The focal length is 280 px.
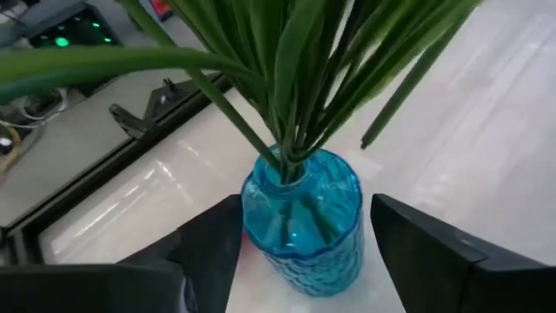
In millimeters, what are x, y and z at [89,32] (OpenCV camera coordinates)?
(-1399, -924, 2029)

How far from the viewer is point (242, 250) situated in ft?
0.766

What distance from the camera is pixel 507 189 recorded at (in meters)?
0.213

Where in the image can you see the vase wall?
(253, 218)

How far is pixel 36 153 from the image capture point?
1.872 metres

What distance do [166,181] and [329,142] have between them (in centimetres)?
17.8

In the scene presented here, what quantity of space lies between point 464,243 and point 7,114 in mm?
2951

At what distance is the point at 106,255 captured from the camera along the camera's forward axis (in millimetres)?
261

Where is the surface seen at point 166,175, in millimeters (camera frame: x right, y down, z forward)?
(-125, 17, 308)

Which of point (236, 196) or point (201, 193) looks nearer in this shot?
point (236, 196)

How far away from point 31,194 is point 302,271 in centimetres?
209.4

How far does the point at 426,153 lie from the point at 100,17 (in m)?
2.520

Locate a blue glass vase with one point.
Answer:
(303, 228)

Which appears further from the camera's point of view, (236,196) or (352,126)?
(352,126)

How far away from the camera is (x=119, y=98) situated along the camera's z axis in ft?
6.708

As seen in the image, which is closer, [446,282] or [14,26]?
[446,282]

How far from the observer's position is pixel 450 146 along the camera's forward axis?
0.813ft

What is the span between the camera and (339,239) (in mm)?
128

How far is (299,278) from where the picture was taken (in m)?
0.159
